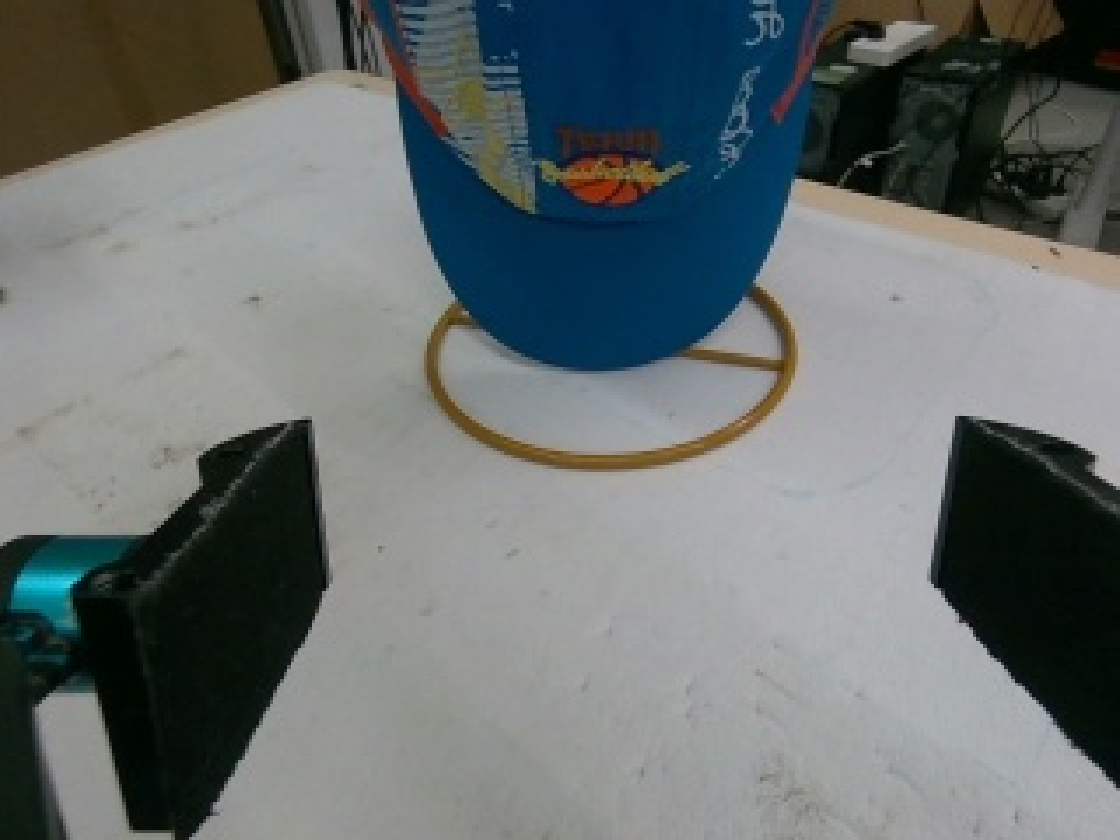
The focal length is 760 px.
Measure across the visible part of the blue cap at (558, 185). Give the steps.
Actual size ≈ 14.0 cm
Edges: (414, 185), (789, 185)
Apparent size = 789 - 414 = 375 px
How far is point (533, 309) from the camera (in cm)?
30.0
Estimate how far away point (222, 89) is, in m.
1.839
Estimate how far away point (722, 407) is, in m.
0.292
